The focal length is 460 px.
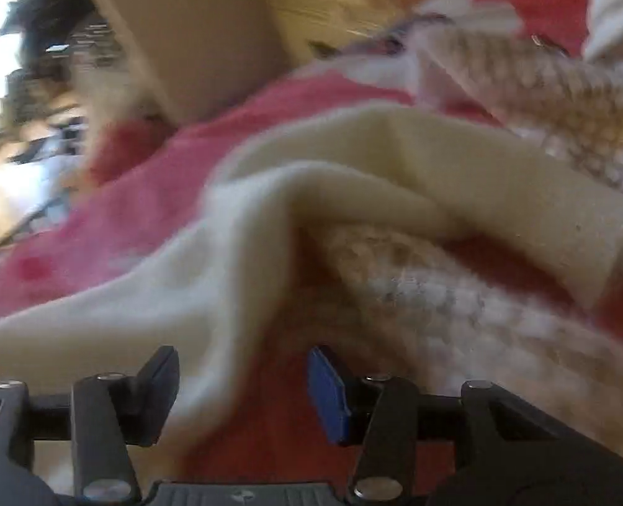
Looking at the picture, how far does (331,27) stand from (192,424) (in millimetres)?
931

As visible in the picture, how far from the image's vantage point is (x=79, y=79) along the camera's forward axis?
4.852ft

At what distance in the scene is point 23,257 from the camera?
398 mm

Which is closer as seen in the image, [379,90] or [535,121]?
[535,121]

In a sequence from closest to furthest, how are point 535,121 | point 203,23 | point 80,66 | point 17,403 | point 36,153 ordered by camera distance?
1. point 17,403
2. point 535,121
3. point 203,23
4. point 80,66
5. point 36,153

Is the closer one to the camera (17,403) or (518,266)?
(17,403)

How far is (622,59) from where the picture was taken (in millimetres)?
214

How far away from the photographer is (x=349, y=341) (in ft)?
0.692

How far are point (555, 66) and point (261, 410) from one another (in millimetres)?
250

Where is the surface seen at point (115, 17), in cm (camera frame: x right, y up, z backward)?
(-52.8, 66.4, -109.4)

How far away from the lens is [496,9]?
39.8 cm

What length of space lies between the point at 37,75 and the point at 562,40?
73.67 inches

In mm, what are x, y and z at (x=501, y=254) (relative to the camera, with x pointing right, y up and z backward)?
(98, -1, -225)

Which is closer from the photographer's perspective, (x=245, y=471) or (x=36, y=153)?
(x=245, y=471)

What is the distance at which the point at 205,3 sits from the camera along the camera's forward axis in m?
1.110

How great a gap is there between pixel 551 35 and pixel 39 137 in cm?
211.1

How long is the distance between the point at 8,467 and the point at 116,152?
1.542m

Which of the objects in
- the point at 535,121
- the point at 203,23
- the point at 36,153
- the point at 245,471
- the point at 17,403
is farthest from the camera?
the point at 36,153

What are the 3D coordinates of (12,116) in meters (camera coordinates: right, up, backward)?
(-1.301, 0.614, -1.679)

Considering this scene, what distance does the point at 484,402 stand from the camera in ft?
0.277

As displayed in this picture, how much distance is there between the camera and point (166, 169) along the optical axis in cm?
40.2

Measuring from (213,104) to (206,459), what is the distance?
129.5cm

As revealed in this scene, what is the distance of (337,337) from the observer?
21.6 centimetres
